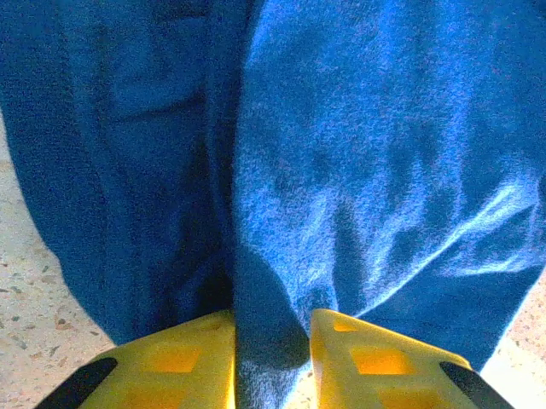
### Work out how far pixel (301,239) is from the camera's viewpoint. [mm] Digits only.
93

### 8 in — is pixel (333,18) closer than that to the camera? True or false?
true

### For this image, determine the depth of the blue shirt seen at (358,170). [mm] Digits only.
98

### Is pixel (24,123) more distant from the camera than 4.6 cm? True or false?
true

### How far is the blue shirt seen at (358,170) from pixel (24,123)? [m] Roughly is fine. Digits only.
0.09

